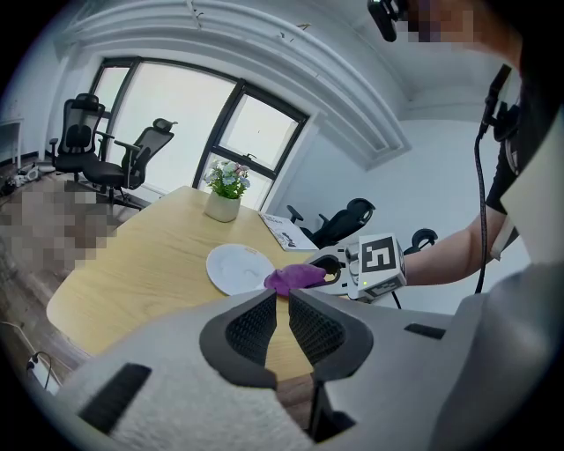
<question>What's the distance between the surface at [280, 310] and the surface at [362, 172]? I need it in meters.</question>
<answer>The distance of the surface at [280, 310] from the surface at [362, 172] is about 2.03m.</answer>
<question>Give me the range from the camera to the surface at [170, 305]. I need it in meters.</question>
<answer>Seen from the camera, the surface at [170, 305] lies at a depth of 0.14m.</answer>
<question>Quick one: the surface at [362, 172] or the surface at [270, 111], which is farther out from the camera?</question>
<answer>Checking the surface at [270, 111] against the surface at [362, 172], the farther from the camera turns out to be the surface at [362, 172].</answer>
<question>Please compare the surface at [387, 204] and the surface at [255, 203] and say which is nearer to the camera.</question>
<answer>Of the surface at [387, 204] and the surface at [255, 203], the lower depth value goes to the surface at [387, 204].</answer>
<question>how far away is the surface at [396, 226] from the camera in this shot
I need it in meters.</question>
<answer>As far as I can tell, the surface at [396, 226] is 1.12m from the camera.</answer>
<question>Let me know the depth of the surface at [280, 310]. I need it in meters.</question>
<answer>The camera's distance to the surface at [280, 310] comes out to 0.22m.</answer>
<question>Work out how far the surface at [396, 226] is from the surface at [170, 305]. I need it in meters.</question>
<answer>The Euclidean distance from the surface at [396, 226] to the surface at [170, 305] measures 1.64m.</answer>
